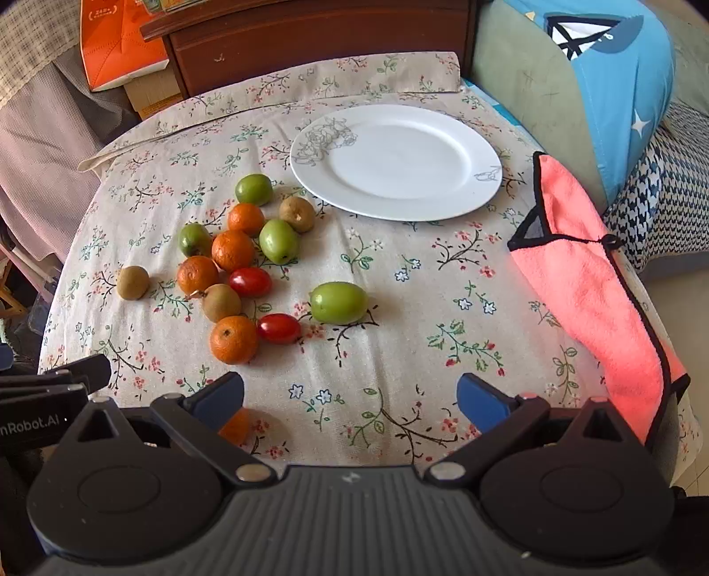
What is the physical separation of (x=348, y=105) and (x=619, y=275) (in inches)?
13.98

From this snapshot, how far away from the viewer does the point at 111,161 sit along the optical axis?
36.9cm

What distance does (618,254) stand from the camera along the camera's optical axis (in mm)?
227

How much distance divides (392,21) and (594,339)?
458mm

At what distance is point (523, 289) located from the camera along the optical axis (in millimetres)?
222

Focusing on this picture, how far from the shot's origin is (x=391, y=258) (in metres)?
0.238

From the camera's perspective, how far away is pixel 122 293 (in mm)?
223

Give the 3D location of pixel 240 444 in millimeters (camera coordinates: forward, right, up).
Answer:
(179, -67, -88)

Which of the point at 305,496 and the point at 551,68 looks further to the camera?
the point at 551,68

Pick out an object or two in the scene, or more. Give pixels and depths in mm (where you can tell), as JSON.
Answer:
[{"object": "floral tablecloth", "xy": [399, 310], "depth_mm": 217}, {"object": "empty white plate", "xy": [399, 161], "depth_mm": 295}, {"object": "dark wooden cabinet", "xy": [319, 35], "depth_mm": 343}, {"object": "pink cloth", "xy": [589, 283], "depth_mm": 190}, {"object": "orange box", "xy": [119, 44]}]

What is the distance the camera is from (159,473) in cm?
4.9

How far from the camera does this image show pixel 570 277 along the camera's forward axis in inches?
7.75

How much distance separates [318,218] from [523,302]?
0.173 meters

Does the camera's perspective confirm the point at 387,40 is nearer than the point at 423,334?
No

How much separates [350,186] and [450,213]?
0.287ft

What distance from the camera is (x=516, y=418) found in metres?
0.073

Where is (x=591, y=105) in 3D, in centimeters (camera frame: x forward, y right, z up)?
(22.1, 24.2, 19.4)

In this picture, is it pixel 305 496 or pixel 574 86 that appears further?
pixel 574 86
